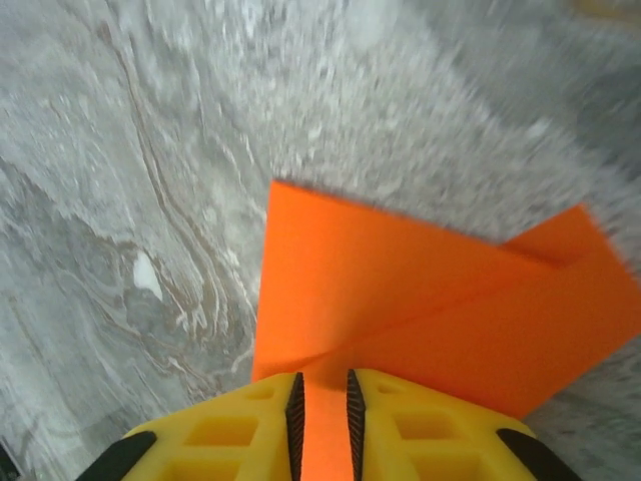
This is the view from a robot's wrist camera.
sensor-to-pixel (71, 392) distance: 24.8 centimeters
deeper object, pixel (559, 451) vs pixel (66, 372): pixel (66, 372)
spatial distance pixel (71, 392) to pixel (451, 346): 26.3 centimeters
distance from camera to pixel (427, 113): 7.5 centimeters
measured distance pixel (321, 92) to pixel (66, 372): 25.6 centimeters
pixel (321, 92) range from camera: 8.9 centimeters
